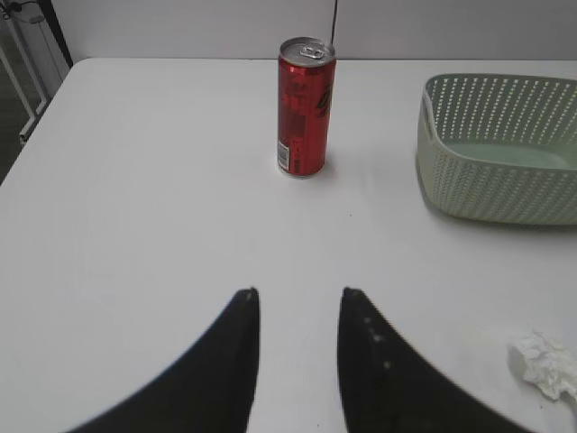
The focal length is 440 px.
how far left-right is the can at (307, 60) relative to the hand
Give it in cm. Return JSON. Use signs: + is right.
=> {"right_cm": 1.2}
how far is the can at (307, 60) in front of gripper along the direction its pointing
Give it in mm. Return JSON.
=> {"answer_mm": 338}
